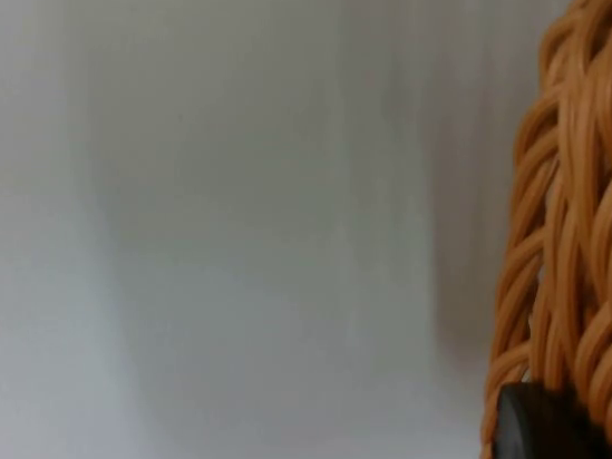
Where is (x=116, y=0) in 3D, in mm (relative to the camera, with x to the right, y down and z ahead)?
(-39, -47, 143)

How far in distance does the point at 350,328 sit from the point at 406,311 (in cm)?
1.9

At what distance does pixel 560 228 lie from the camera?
0.125m

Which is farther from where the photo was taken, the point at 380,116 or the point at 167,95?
the point at 380,116

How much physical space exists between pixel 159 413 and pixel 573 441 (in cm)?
10.2

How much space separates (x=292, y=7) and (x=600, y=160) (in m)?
0.079

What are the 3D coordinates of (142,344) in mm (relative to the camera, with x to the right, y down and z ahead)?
(-40, 28, 168)

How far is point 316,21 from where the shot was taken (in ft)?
0.535

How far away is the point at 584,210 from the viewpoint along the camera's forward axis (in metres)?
0.117

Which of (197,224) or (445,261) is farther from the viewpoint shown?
(445,261)

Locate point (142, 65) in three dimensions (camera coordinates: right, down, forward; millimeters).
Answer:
(-35, -36, 149)

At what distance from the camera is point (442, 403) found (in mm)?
217

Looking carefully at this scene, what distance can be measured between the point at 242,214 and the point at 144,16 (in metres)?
0.051

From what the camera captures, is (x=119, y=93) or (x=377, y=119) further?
(x=377, y=119)

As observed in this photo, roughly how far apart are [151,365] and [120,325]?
0.014m

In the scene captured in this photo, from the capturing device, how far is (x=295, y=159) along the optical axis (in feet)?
0.562

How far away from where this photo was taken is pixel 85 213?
153 millimetres

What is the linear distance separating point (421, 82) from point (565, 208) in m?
0.068

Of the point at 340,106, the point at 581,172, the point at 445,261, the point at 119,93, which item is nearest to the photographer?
the point at 581,172

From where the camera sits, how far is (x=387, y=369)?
204mm

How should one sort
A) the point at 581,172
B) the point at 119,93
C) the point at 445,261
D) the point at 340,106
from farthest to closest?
the point at 445,261 > the point at 340,106 > the point at 119,93 > the point at 581,172

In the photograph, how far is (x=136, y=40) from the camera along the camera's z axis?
5.80 inches

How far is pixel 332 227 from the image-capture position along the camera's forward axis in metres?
0.182
